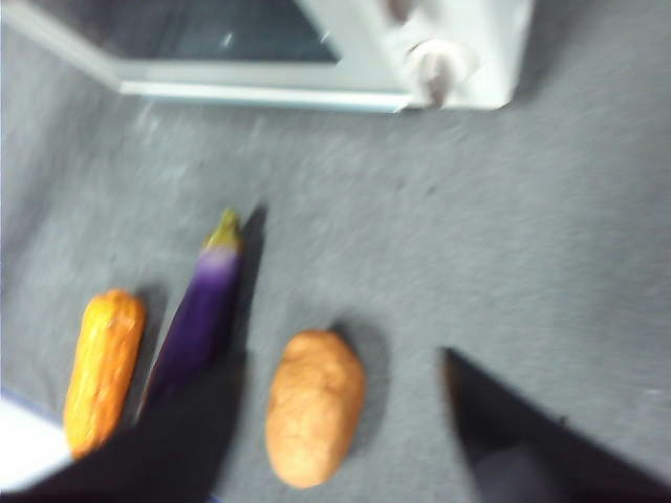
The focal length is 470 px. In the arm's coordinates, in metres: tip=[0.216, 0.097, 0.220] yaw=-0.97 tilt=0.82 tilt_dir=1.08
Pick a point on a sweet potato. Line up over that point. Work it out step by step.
Sweet potato: at (311, 408)
Where the gripper would land: (483, 394)
Offset right in the picture ≈ -0.086 m
Offset up in the picture ≈ -0.009 m
Picture right, in the arm's axes = (cos(yaw), sin(yaw)) = (cos(-0.97), sin(-0.97)) = (0.565, -0.825)
Picture up, in the arm's axes = (-sin(yaw), cos(yaw)) = (0.825, 0.565)
Move = offset right × picture right + offset up × picture up = -0.086 × (0.565, -0.825) + (-0.009) × (0.825, 0.565) = (-0.056, 0.066) m
Target = tip + move = (0.216, 0.097) + (-0.056, 0.066) = (0.160, 0.163) m
Length of the move = √((-0.056)² + 0.066²) = 0.087 m
Lined up before the move (within 0.02 m)? 0.087 ≥ 0.02, so no
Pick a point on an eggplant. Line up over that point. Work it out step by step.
Eggplant: at (199, 315)
Where the gripper would land: (483, 394)
Offset right in the picture ≈ -0.191 m
Offset up in the picture ≈ 0.054 m
Picture right, in the arm's axes = (cos(yaw), sin(yaw)) = (cos(-0.97), sin(-0.97)) = (0.565, -0.825)
Picture up, in the arm's axes = (-sin(yaw), cos(yaw)) = (0.825, 0.565)
Move = offset right × picture right + offset up × picture up = -0.191 × (0.565, -0.825) + 0.054 × (0.825, 0.565) = (-0.063, 0.188) m
Target = tip + move = (0.216, 0.097) + (-0.063, 0.188) = (0.153, 0.285) m
Length of the move = √((-0.063)² + 0.188²) = 0.198 m
Lined up before the move (within 0.02 m)? 0.198 ≥ 0.02, so no
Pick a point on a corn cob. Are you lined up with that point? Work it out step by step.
Corn cob: at (102, 367)
Where the gripper would land: (483, 394)
Offset right in the picture ≈ -0.279 m
Offset up in the picture ≈ 0.020 m
Picture right, in the arm's axes = (cos(yaw), sin(yaw)) = (cos(-0.97), sin(-0.97)) = (0.565, -0.825)
Picture up, in the arm's axes = (-sin(yaw), cos(yaw)) = (0.825, 0.565)
Move = offset right × picture right + offset up × picture up = -0.279 × (0.565, -0.825) + 0.020 × (0.825, 0.565) = (-0.141, 0.241) m
Target = tip + move = (0.216, 0.097) + (-0.141, 0.241) = (0.075, 0.338) m
Length of the move = √((-0.141)² + 0.241²) = 0.279 m
Lined up (within 0.02 m)? 0.279 ≥ 0.02, so no
